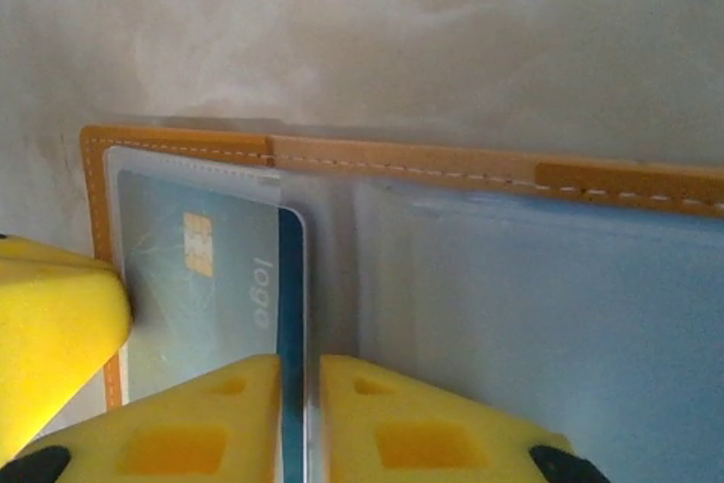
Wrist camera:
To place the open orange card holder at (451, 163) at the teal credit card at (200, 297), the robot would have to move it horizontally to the left in the image.
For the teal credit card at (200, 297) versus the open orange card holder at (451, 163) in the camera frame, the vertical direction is down.
